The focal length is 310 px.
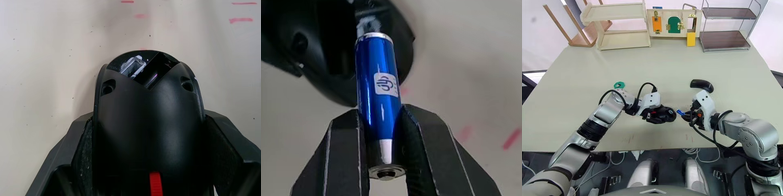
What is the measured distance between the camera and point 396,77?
104mm

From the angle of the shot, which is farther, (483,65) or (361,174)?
(483,65)

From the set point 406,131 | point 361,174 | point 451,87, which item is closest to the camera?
point 361,174

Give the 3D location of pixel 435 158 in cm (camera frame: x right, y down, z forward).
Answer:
(0.9, 1.3, 7.0)

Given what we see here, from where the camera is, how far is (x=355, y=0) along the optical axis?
15.1cm

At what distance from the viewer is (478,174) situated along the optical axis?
68 mm

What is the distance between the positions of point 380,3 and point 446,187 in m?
0.112

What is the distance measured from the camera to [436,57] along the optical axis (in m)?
0.168

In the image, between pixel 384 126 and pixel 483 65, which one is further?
pixel 483 65

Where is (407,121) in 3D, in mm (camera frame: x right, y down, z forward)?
(4, 7, 91)

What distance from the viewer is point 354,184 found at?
6.2 cm

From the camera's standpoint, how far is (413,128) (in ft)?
0.280

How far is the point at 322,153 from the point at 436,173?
26mm

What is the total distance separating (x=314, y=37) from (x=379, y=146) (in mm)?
77

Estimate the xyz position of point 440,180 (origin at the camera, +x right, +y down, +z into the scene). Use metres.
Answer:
(0.009, 0.016, 0.065)

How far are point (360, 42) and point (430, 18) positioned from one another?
0.249 ft

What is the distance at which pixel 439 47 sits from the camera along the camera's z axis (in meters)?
0.169

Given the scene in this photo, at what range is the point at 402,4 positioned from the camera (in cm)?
18.2

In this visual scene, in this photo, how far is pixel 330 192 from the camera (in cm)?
6.1

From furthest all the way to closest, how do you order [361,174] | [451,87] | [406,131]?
[451,87], [406,131], [361,174]

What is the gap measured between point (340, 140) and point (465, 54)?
0.351 feet

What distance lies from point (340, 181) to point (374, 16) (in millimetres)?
106
